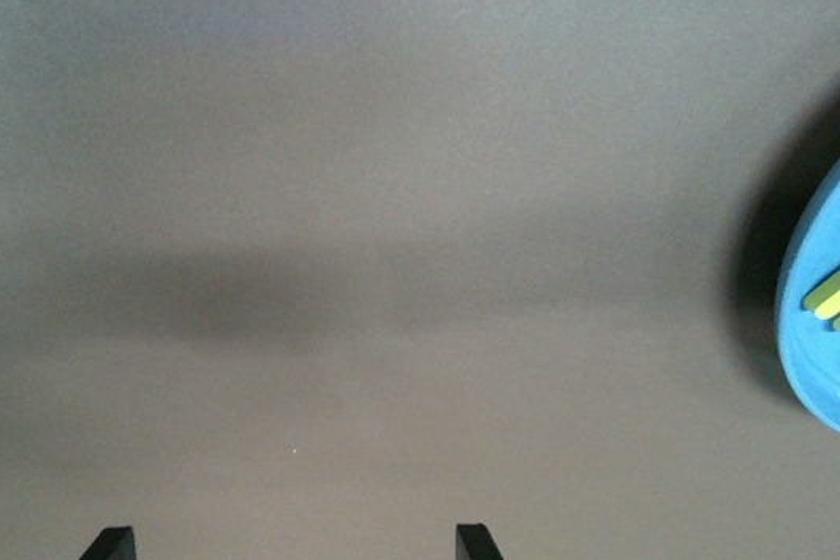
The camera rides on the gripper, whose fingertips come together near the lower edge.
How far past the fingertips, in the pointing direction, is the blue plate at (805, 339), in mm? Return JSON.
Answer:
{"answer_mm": 93}
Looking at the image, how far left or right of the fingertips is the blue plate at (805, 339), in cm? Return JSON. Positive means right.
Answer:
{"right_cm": 20.8}
